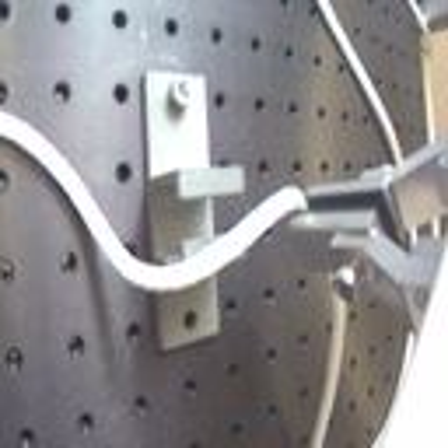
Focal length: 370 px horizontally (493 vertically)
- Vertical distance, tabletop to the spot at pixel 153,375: 0 cm
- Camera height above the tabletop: 14 cm
